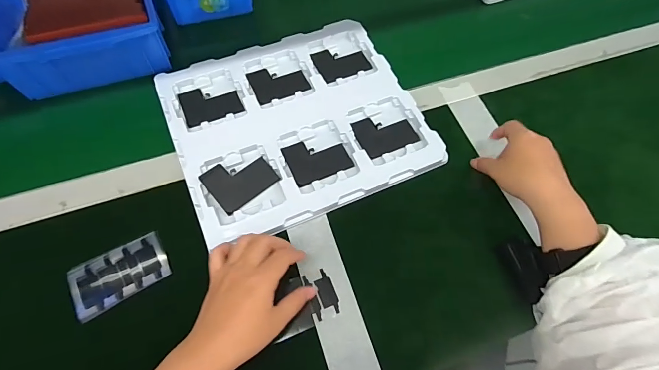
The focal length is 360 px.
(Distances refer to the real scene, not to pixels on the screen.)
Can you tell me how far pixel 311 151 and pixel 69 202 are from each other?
0.300 metres

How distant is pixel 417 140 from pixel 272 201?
8.24 inches

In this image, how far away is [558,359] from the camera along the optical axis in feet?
1.108

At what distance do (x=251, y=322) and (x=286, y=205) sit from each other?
0.488 ft

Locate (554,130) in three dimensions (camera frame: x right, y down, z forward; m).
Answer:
(0.326, -0.079, 0.520)

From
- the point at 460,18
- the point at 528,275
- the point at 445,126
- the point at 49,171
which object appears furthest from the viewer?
the point at 49,171

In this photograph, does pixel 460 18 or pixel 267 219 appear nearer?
pixel 267 219

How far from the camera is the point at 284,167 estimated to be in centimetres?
45.4

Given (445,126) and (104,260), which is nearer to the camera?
(104,260)

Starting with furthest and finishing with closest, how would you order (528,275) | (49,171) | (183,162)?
1. (49,171)
2. (183,162)
3. (528,275)

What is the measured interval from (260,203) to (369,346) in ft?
0.657

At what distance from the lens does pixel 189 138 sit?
0.461 m

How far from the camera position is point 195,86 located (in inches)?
20.08

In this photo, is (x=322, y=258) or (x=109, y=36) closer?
(x=322, y=258)

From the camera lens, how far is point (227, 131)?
18.60 inches

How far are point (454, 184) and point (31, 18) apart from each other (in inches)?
22.40

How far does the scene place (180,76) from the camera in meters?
0.509

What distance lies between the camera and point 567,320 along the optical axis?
0.332 metres

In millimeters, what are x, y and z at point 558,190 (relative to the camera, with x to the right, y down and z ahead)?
(233, 6, 366)

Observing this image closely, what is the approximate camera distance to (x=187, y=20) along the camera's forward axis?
1.846 ft

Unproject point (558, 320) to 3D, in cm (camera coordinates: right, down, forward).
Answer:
(21.3, 12.5, 33.4)

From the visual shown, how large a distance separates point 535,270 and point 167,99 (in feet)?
1.625

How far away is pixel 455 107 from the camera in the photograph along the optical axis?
519 mm
